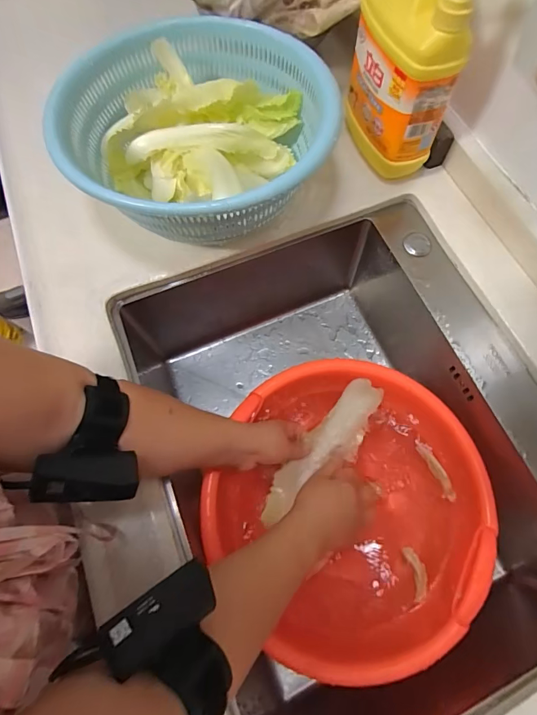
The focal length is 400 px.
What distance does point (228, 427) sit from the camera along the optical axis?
17.58 inches

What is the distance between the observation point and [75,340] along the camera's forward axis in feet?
1.50

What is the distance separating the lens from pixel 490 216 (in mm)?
500

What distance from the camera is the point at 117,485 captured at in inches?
12.47

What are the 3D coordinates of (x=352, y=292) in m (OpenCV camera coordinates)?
(0.152, -0.120, 0.699)

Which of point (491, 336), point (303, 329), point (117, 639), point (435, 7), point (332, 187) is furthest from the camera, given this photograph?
point (303, 329)

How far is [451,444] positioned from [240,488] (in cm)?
26.6

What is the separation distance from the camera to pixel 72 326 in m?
0.47

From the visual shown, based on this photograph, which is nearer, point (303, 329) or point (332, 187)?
point (332, 187)

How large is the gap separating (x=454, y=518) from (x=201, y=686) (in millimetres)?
371

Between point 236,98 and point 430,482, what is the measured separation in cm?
54.0

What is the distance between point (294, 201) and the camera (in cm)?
52.0

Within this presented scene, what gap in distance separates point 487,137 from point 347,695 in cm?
70.9

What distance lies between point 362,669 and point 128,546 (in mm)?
261

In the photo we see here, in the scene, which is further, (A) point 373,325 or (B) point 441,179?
(A) point 373,325

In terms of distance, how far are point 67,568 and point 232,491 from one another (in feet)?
0.63

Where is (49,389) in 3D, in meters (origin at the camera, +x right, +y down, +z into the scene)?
(-0.157, 0.021, 0.303)

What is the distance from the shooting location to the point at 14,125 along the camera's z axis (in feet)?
2.58

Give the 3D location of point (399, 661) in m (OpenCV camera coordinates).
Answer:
(0.134, 0.303, 0.422)

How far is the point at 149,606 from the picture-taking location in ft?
0.91

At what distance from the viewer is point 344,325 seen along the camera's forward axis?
0.69 m

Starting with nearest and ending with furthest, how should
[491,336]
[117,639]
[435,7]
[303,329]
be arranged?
1. [117,639]
2. [435,7]
3. [491,336]
4. [303,329]

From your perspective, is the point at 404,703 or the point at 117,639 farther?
the point at 404,703
